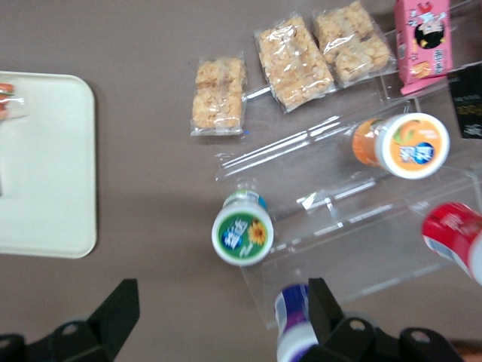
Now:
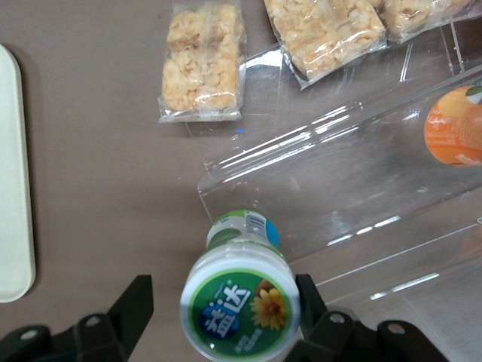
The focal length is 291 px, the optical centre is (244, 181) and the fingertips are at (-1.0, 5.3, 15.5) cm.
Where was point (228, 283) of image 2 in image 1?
[236, 218]
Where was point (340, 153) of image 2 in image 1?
[304, 156]
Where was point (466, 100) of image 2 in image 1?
[369, 128]
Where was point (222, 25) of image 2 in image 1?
[231, 73]
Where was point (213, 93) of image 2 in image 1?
[225, 118]
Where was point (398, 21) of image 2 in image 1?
[342, 74]
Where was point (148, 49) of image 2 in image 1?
[181, 84]
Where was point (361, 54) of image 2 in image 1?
[320, 94]
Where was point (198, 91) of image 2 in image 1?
[216, 116]
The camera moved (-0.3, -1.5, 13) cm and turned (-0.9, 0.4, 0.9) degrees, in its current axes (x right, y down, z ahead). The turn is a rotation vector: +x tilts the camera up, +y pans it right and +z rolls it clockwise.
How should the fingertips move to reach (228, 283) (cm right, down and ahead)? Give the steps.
In image 1: (236, 218)
Lens distortion: small
Corrected for the turn = (236, 218) rotated by (0.9, -0.4, -0.9) degrees = (235, 214)
Parallax in y = 214 - 283 = -69 px
Pixels from centre = 214 - 181 = 33 px
Depth = (focal length · move down - pixels from centre · move ahead) / parallax = (291 · (-1.5) - 33 · 13) / (-69) = (-436.5 - 429) / (-69) = -865.5 / (-69) = 12.5 cm
Right of the camera = (x - centre x) · depth / focal length = (228 - 244) · 12.5 / 291 = -0.7 cm
Down from the camera = (y - centre y) · depth / focal length = (283 - 181) · 12.5 / 291 = 4.4 cm
Offset = (right, down, depth) - fingertips = (-0.7, 4.4, 12.5) - (-1.0, 5.3, 15.5) = (0.3, -0.9, -3.0) cm
Is that point where the fingertips would close? maybe
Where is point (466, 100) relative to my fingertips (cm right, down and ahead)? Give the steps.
In image 1: (369, 128)
Lens distortion: small
Corrected for the turn = (369, 128) rotated by (0.9, -0.4, -0.9) degrees = (366, 121)
Parallax in x = 366 - 466 = -100 px
Pixels from centre = 366 - 244 = 122 px
Depth = (focal length · move right - pixels from centre · move ahead) / parallax = (291 · (-0.3) - 122 · 13) / (-100) = (-87.3 - 1586) / (-100) = -1673.3 / (-100) = 16.7 cm
Right of the camera ≈ 12.9 cm
Down from the camera ≈ -4.7 cm
Offset = (right, down, depth) - fingertips = (12.9, -4.7, 16.7) - (-1.0, 5.3, 15.5) = (13.9, -10.0, 1.2) cm
Is that point where the fingertips would close? no
